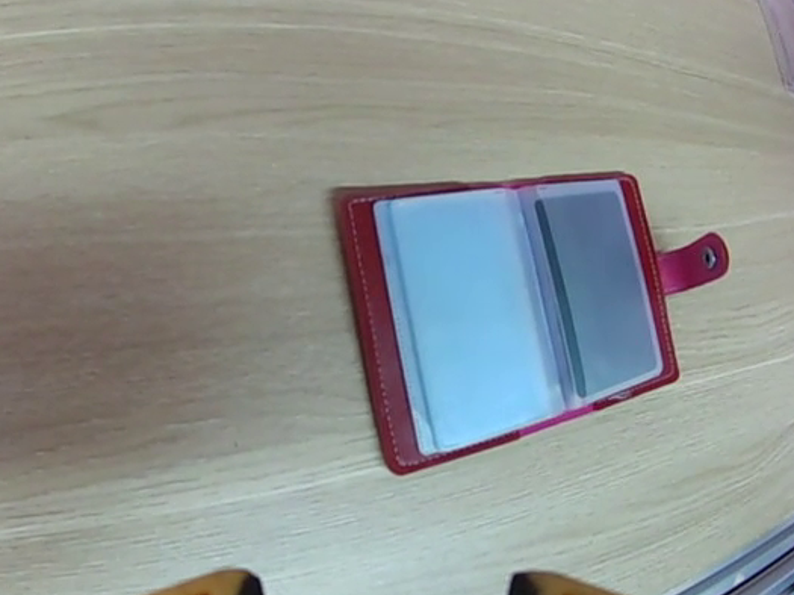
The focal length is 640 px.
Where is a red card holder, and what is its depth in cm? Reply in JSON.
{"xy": [678, 270], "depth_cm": 28.4}
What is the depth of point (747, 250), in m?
0.332
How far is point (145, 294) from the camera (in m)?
0.207
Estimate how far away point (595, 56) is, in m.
0.306
